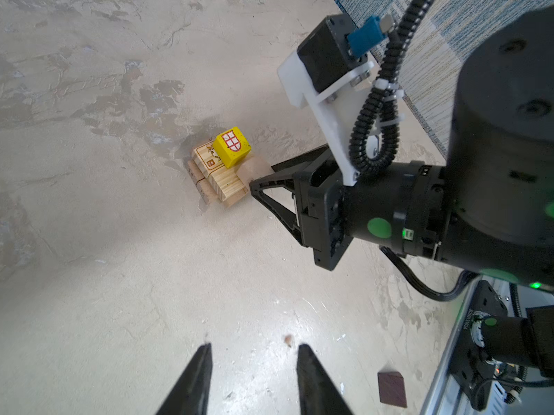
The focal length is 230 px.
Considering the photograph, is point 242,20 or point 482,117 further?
point 242,20

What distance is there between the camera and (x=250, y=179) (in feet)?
0.782

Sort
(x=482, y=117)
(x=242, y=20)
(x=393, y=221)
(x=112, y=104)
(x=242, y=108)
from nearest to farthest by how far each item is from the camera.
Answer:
(x=482, y=117)
(x=393, y=221)
(x=112, y=104)
(x=242, y=108)
(x=242, y=20)

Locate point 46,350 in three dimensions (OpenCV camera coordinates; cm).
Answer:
(-18.7, 10.9, 17.5)

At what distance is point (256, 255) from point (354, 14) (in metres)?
0.634

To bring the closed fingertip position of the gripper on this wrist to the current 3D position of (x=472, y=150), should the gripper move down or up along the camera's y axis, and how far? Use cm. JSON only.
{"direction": "up", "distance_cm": 6.7}

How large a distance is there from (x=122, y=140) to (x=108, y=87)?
67 millimetres

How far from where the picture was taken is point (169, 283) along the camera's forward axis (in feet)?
0.756

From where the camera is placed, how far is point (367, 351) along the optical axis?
322 mm

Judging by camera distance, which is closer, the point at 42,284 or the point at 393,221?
the point at 393,221

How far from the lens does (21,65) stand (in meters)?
0.216

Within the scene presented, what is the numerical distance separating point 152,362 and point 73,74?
29.8 centimetres

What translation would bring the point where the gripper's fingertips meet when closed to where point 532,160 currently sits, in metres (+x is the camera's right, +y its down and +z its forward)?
(0.086, -0.061, -0.018)

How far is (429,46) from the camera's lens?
53.5 centimetres

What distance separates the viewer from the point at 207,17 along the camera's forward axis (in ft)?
1.162

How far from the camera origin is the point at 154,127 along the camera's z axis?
0.266m

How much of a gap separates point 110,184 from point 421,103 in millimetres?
673

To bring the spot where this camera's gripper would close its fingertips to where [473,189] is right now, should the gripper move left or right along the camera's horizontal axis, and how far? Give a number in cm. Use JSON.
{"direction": "right", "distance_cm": 8.8}

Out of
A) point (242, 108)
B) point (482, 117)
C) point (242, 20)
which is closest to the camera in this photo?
point (482, 117)

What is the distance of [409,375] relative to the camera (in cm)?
34.3

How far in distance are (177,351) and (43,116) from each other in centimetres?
25.9

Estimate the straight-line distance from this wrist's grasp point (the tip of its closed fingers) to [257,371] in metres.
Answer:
0.192

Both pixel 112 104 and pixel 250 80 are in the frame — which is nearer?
pixel 112 104

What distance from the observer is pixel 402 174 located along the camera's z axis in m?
0.157

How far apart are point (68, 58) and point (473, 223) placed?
0.388m

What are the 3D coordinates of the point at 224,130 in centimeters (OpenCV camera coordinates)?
(-7.4, -9.9, 31.1)

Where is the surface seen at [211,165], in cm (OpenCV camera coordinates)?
(-7.1, -4.2, 24.0)
